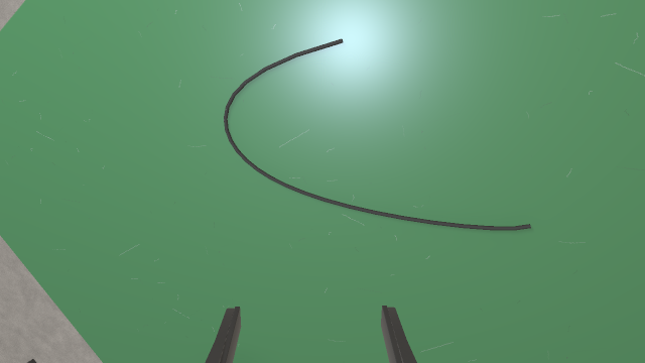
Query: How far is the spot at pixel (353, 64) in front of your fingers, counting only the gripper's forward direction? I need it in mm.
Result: 254
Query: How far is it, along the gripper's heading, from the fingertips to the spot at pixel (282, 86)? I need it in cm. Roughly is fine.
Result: 27
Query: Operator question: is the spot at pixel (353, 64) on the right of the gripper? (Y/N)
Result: Y
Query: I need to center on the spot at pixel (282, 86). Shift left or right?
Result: left
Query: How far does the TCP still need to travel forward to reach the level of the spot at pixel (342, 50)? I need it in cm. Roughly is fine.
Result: 26
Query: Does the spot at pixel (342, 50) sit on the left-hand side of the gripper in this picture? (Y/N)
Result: N
